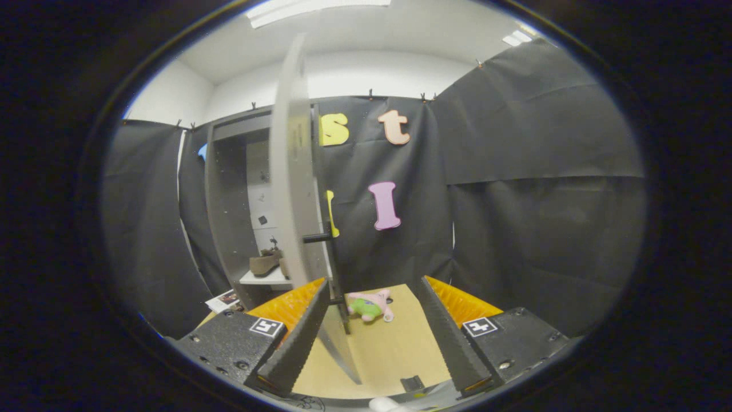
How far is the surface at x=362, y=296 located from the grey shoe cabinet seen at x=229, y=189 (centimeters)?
73.6

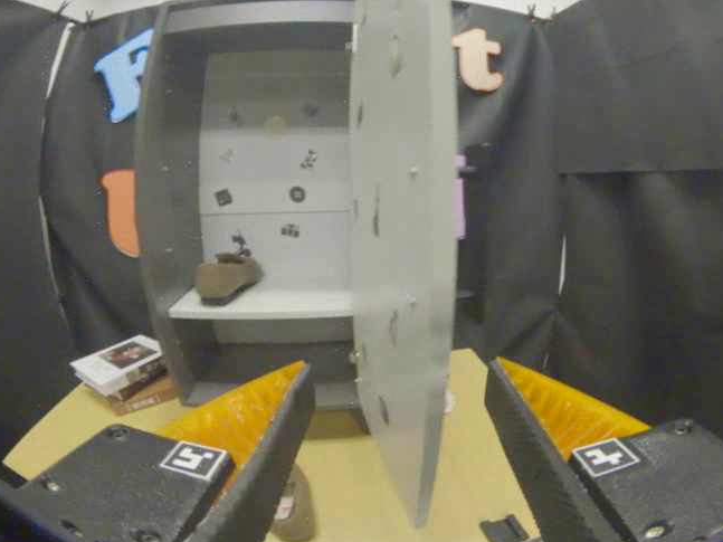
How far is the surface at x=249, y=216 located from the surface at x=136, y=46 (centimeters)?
93.4

